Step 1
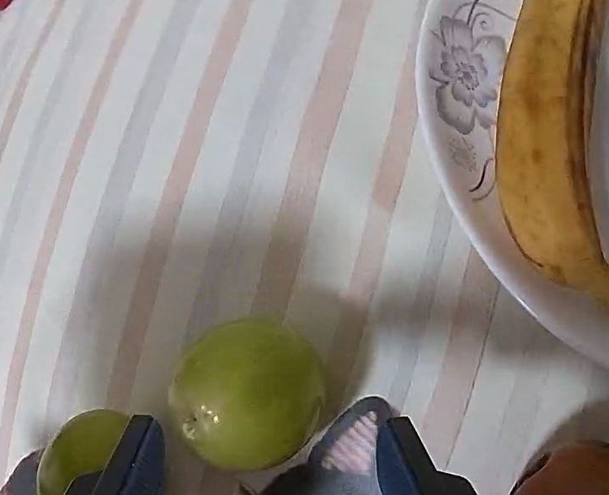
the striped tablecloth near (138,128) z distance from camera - 26.4 cm
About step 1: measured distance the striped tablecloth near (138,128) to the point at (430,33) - 15.8 cm
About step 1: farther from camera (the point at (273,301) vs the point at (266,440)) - the point at (273,301)
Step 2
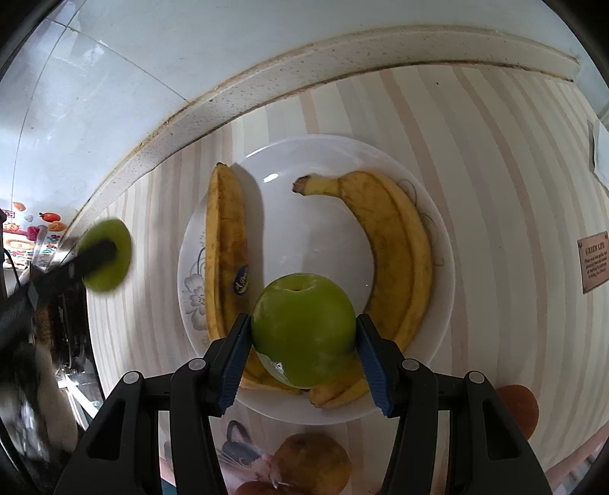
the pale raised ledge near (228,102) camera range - 20.1 cm
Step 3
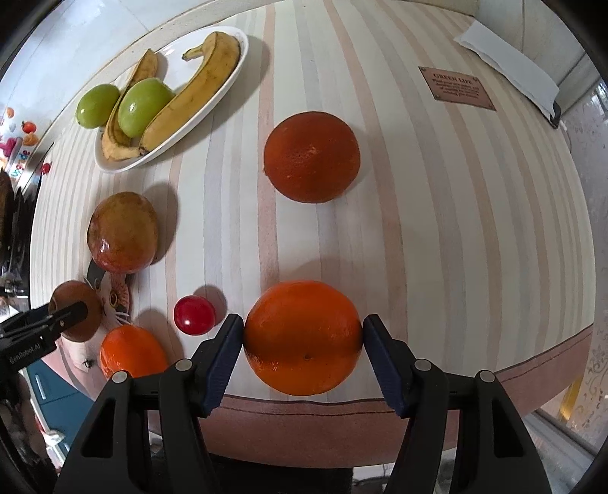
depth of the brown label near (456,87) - 14.0 cm
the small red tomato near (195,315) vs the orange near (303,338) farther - the small red tomato
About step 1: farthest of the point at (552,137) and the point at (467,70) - the point at (467,70)
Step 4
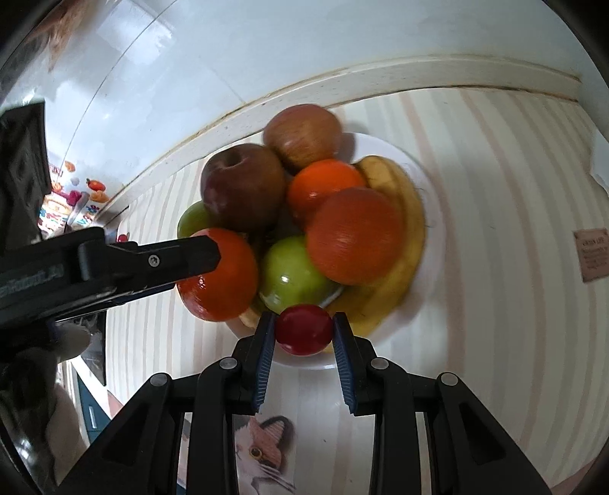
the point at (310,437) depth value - 16.3 cm
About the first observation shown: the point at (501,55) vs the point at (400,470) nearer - the point at (400,470)
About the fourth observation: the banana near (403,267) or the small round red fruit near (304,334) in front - the small round red fruit
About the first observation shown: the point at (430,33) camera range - 18.4 cm
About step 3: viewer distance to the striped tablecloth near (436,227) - 13.7 cm
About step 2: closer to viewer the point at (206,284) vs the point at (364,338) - the point at (364,338)
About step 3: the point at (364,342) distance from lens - 10.4 cm
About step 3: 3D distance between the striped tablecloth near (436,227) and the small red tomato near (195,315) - 17.0 cm
